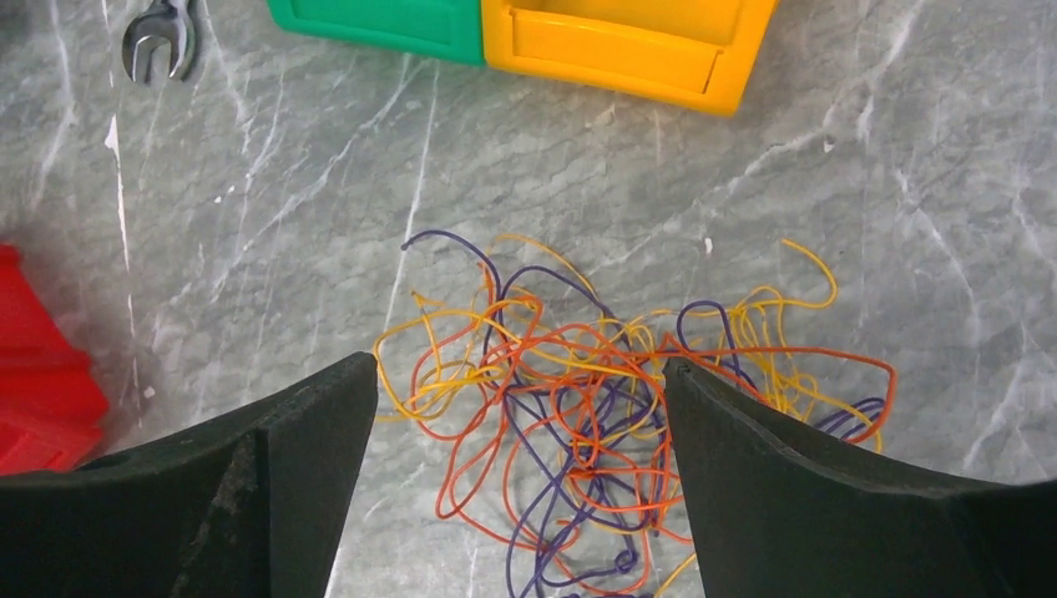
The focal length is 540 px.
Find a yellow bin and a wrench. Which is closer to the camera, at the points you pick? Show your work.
Yellow bin: at (666, 50), depth ≈ 22.8 cm
Wrench: at (152, 28), depth ≈ 33.1 cm
Comparison: 22.8 < 33.1
Answer: yellow bin
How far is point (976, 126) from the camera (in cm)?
24.2
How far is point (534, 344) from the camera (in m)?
0.27
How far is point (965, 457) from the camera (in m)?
0.23
